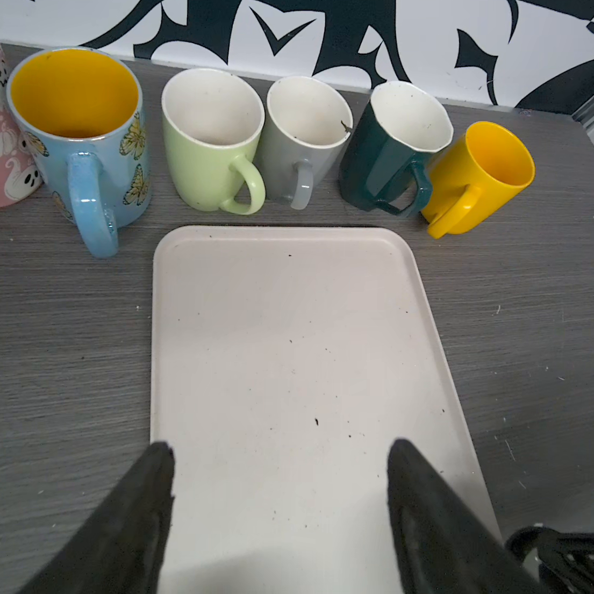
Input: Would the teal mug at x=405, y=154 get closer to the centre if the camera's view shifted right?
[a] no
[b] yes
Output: [b] yes
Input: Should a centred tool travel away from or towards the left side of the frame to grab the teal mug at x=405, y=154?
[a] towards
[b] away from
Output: [b] away from
